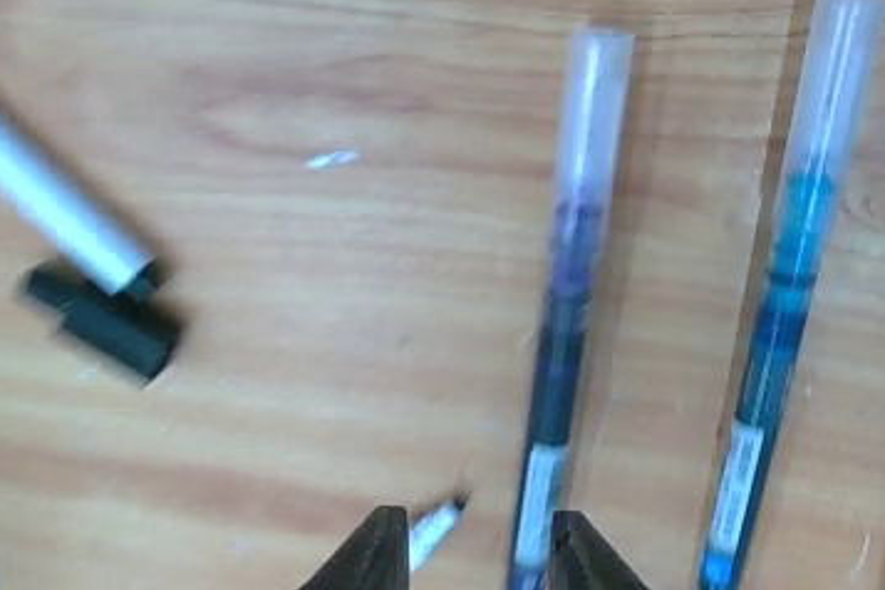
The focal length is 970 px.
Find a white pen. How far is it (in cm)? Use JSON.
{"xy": [50, 199], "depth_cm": 19.7}
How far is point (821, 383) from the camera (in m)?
0.199
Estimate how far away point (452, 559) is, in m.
0.233
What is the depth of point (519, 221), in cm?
19.3
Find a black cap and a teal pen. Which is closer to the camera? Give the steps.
Black cap: at (127, 330), depth ≈ 20.5 cm
Teal pen: at (844, 38), depth ≈ 15.9 cm
Depths: 15.9 < 20.5
Answer: teal pen
